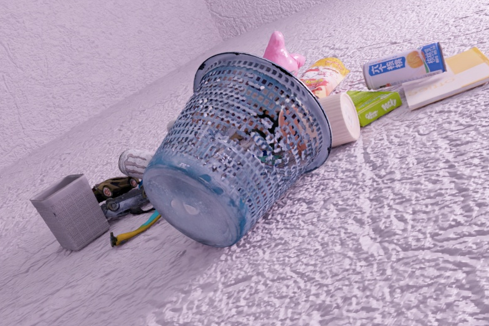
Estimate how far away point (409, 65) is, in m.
0.961
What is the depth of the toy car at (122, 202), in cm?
109.6
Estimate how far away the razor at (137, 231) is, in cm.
95.6
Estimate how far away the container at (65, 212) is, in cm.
104.3
